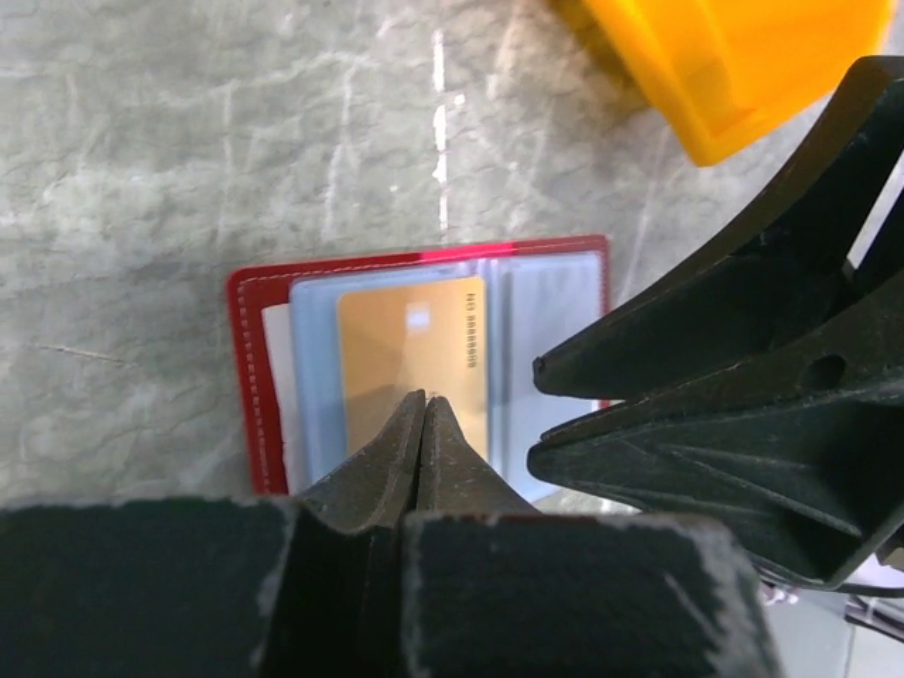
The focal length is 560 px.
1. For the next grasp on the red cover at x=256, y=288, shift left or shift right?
Left
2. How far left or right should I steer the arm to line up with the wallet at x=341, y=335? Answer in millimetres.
Left by 25 millimetres
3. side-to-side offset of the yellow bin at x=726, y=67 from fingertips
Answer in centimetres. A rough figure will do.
Right by 10 centimetres
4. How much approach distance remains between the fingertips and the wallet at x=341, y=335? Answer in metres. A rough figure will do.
0.02 metres
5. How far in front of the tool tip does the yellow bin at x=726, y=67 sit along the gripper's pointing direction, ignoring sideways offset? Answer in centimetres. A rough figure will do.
12 centimetres
